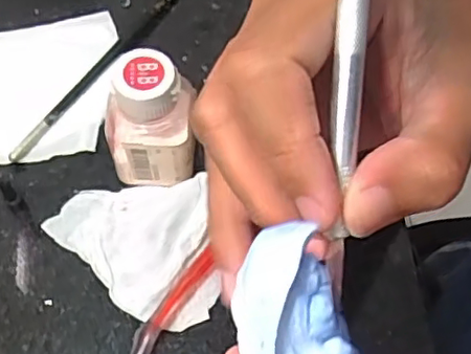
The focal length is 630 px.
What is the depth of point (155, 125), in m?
0.300
